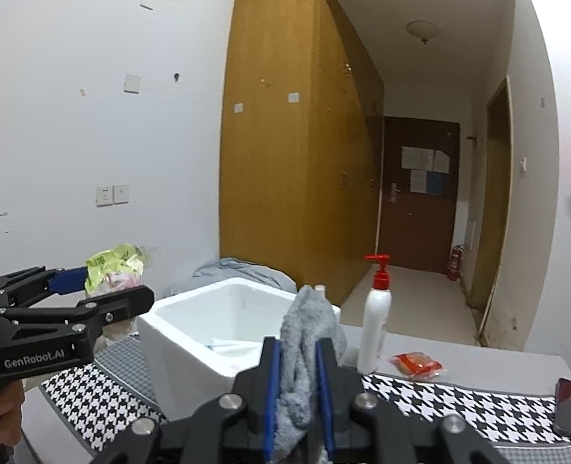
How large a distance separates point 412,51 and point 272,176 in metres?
2.30

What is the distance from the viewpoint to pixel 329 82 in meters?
1.68

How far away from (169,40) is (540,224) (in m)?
2.13

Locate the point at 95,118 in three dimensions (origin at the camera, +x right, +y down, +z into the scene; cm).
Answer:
(-80.2, -51.2, 97.4)

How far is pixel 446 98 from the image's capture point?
3.17 meters

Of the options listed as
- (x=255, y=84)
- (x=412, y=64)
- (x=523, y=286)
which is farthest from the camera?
(x=412, y=64)

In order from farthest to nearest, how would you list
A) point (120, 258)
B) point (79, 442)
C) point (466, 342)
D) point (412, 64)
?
1. point (412, 64)
2. point (466, 342)
3. point (79, 442)
4. point (120, 258)

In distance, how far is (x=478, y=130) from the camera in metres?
2.64

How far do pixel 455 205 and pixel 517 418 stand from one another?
3.65m

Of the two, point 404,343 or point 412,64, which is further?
point 412,64

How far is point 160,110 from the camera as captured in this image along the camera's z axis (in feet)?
4.21

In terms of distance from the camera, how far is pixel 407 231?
367.2cm

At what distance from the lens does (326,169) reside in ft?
5.85

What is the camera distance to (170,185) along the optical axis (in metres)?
1.43

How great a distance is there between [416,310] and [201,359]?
8.524 ft

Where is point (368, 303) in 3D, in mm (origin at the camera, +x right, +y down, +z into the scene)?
(127, 107, 418)

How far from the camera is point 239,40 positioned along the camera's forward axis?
5.200 ft

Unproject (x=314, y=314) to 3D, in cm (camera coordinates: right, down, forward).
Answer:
(1.2, 3.5, 12.0)

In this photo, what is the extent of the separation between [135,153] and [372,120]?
255.0cm

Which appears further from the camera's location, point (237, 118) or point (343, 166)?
point (343, 166)

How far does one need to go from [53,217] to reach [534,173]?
7.540 ft

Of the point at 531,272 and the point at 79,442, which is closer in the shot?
the point at 79,442

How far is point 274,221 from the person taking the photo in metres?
1.64
